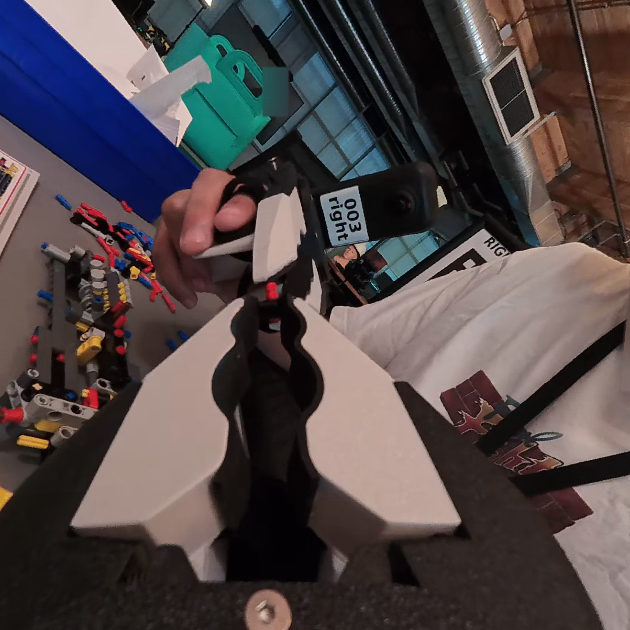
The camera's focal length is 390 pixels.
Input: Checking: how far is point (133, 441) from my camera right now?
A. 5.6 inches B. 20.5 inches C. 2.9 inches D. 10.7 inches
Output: C
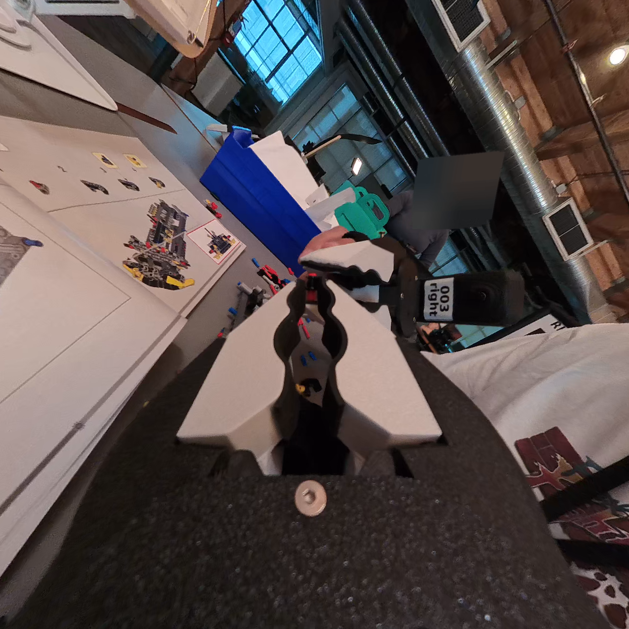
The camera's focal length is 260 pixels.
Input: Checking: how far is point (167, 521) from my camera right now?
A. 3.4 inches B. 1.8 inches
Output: B
